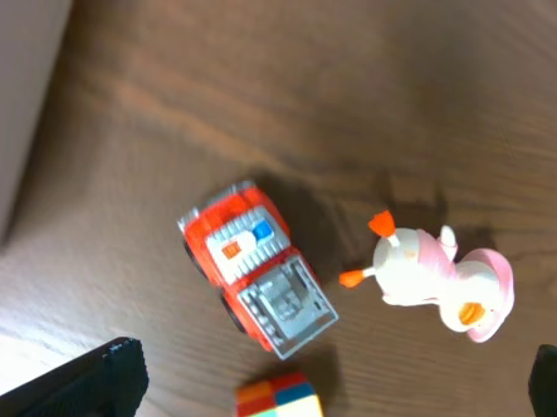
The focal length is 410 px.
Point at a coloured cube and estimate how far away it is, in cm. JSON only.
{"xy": [283, 415], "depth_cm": 24.2}
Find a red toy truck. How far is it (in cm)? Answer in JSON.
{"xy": [254, 264], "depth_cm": 22.2}
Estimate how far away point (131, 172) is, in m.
0.27
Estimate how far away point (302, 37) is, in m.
0.30
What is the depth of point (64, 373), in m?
0.07
